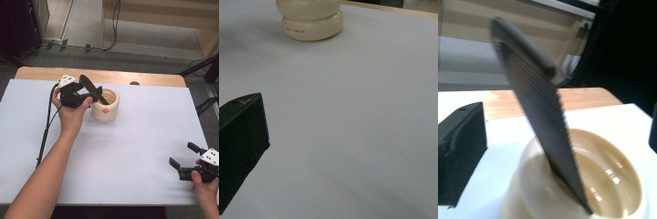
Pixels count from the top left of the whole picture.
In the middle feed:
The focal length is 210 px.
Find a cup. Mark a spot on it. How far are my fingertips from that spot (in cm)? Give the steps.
Where the fingertips would meet: pixel (371, 115), depth ≈ 11.2 cm
Cup: pixel (309, 18), depth ≈ 30.8 cm
Forward = object depth - fingertip depth = 30.8 - 11.2 = 19.6 cm
Right of the fingertips ≈ -7.6 cm
Down from the fingertips ≈ -13.2 cm
Straight-line distance = √(forward² + right² + down²) = √(19.6² + (-7.6)² + (-13.2)²) = 24.8 cm
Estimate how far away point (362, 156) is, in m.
0.16
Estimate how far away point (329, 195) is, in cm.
14.0
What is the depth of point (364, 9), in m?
0.45
